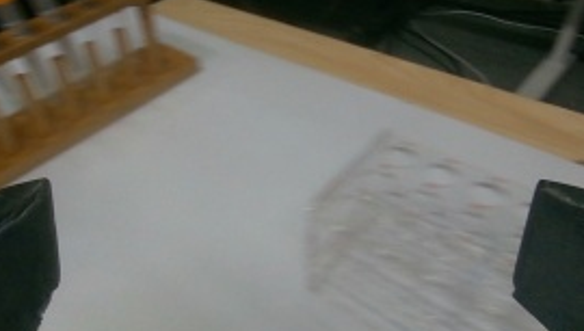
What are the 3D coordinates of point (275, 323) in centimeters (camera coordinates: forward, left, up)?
(26.7, 1.0, -9.0)

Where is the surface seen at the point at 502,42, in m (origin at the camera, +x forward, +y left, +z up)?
(1.776, -0.745, 0.441)

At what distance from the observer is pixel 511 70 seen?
5.344 ft

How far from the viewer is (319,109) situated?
0.420 metres

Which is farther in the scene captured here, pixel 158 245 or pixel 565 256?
pixel 158 245

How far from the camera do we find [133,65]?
1.347ft

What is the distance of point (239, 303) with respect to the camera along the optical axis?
0.276m

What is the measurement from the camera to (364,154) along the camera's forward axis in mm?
266

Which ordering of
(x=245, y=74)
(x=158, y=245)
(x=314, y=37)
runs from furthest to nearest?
1. (x=314, y=37)
2. (x=245, y=74)
3. (x=158, y=245)

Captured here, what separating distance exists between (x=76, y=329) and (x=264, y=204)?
147 millimetres

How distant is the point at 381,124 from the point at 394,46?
1448 mm

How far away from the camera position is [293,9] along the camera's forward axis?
1645mm

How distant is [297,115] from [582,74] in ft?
4.990

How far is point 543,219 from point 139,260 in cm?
26.0

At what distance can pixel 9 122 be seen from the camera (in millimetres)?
380

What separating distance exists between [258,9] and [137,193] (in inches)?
55.21

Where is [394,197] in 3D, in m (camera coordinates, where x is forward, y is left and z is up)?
(0.244, -0.051, -0.016)

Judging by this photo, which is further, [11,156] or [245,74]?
[245,74]

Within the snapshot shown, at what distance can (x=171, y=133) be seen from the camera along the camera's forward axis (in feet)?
1.301

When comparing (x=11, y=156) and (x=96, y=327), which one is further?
(x=11, y=156)

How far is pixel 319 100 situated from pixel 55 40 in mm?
230

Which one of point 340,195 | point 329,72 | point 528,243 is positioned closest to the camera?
point 528,243

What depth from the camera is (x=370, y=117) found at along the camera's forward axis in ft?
1.345
